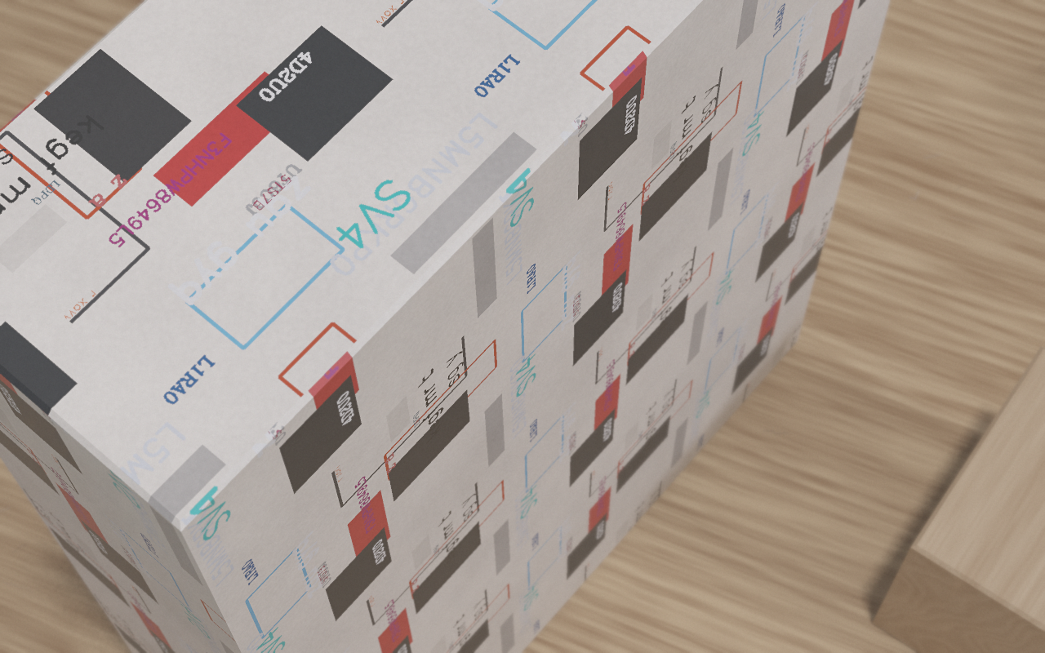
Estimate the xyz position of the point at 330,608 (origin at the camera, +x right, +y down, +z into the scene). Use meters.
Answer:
(-0.030, 0.044, 0.315)

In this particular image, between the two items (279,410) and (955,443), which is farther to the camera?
(955,443)

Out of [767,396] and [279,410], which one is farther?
[767,396]

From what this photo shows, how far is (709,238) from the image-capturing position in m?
0.36

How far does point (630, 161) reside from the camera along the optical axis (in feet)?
0.97

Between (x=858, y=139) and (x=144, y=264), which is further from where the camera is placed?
(x=858, y=139)

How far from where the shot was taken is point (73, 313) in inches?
10.09

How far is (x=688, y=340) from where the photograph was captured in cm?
39.6

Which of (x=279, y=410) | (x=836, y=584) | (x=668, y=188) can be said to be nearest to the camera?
(x=279, y=410)

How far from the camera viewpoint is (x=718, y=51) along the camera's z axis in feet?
0.97

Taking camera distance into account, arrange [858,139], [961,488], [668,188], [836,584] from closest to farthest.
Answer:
[668,188], [961,488], [836,584], [858,139]

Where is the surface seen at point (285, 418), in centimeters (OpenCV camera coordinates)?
(-2.9, 1.1, 25.0)

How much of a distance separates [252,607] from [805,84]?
0.13 meters

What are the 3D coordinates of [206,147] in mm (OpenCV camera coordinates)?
(-42, -24, 266)

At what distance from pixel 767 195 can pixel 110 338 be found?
0.511ft

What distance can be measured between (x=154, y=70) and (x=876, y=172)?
27.5cm

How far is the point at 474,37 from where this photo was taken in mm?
273

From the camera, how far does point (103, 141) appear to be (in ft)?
0.88

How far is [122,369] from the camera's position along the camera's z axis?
0.830 feet

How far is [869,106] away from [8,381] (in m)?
0.31

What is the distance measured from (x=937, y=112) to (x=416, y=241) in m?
0.29

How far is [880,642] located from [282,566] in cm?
21.2

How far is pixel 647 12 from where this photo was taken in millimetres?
275
